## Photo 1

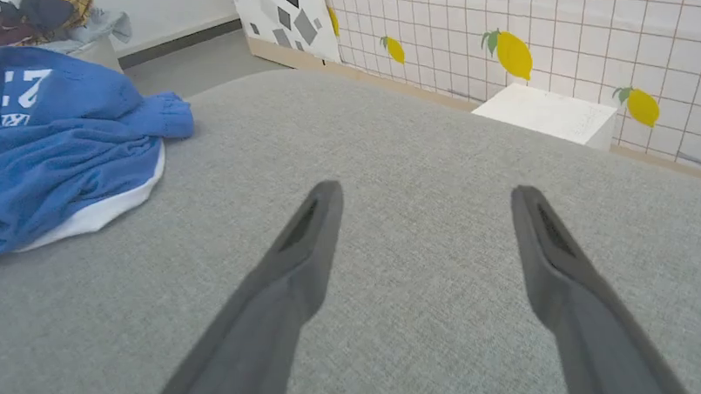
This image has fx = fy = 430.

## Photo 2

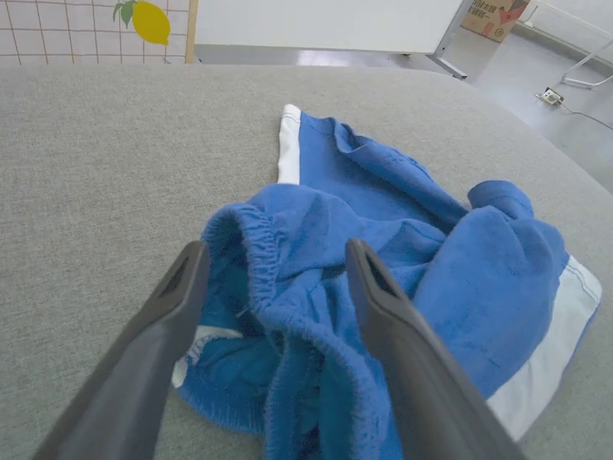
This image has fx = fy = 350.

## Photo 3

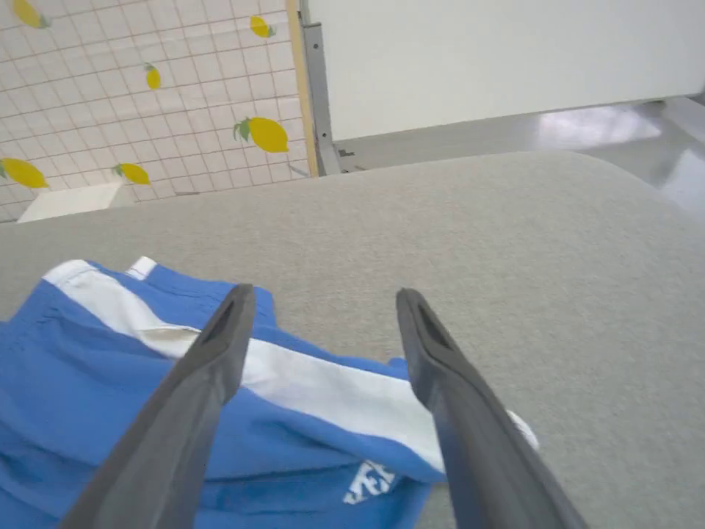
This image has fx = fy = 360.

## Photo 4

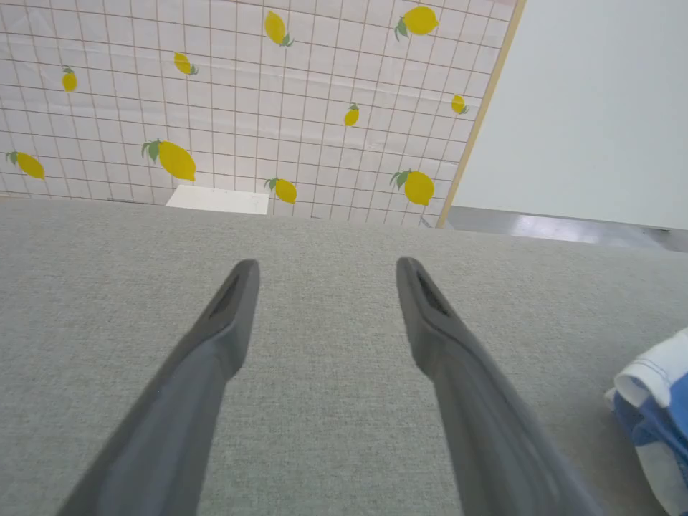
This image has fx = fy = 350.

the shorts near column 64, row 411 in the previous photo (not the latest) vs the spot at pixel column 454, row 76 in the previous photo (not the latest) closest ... the shorts near column 64, row 411 in the previous photo (not the latest)
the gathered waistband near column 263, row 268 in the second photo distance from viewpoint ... 4.9 inches
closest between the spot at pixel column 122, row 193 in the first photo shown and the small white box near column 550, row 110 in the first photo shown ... the spot at pixel column 122, row 193 in the first photo shown
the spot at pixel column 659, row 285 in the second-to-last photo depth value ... 10.1 inches
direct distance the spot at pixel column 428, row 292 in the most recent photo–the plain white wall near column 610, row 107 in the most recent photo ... 49.5 inches
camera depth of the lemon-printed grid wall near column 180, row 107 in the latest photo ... 27.8 inches
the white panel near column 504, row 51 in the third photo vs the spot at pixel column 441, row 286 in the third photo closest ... the spot at pixel column 441, row 286 in the third photo
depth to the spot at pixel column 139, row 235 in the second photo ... 6.9 inches
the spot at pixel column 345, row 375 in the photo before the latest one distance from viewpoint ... 6.8 inches
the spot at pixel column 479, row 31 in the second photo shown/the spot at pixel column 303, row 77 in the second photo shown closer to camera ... the spot at pixel column 303, row 77 in the second photo shown
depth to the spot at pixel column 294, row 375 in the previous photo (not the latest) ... 7.0 inches
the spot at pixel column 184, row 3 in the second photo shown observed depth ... 27.8 inches
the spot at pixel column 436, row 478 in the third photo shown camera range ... 6.2 inches
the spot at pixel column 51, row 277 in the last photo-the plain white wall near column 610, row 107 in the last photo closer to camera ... the spot at pixel column 51, row 277 in the last photo
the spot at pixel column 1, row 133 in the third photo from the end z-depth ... 7.5 inches
